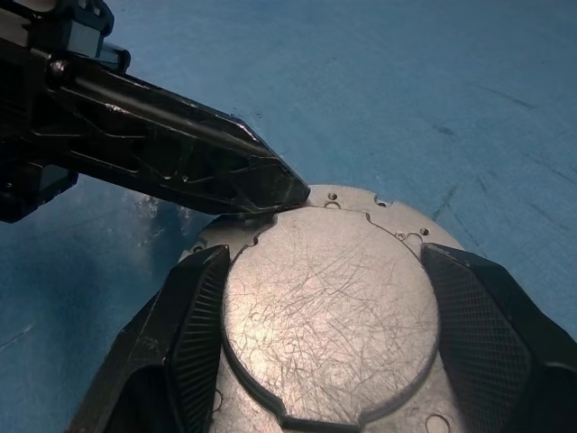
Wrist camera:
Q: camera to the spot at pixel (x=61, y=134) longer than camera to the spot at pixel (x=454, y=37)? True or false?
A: false
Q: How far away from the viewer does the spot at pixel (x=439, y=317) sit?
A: I'd say 88 mm.
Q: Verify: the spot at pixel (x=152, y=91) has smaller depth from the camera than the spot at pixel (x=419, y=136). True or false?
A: true
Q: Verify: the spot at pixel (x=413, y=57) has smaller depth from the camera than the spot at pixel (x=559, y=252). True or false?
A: false
